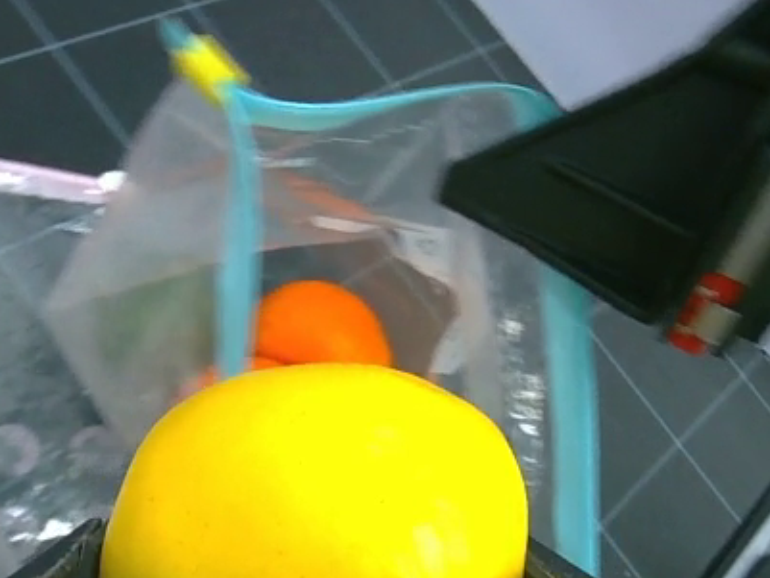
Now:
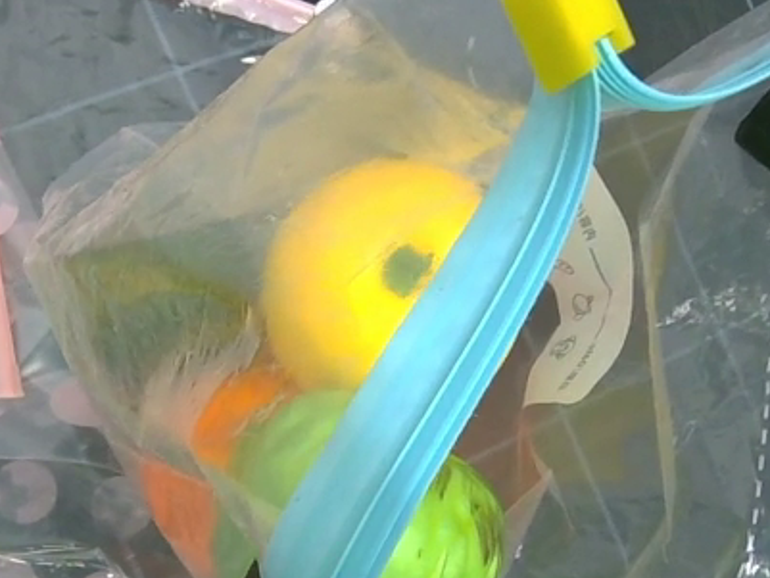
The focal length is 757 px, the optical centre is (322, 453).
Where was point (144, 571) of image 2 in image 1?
out of view
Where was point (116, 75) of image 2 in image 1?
out of view
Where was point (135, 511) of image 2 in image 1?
out of view
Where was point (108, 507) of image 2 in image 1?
out of view
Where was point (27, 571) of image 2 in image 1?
out of view
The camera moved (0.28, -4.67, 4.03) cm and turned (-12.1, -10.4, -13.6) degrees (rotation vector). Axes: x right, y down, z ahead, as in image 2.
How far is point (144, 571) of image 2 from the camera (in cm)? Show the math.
Same point in image 1: out of view, so can't triangulate
Depth ≈ 31.7 cm
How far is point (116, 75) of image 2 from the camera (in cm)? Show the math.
Same point in image 1: out of view, so can't triangulate
Depth ≈ 32.9 cm
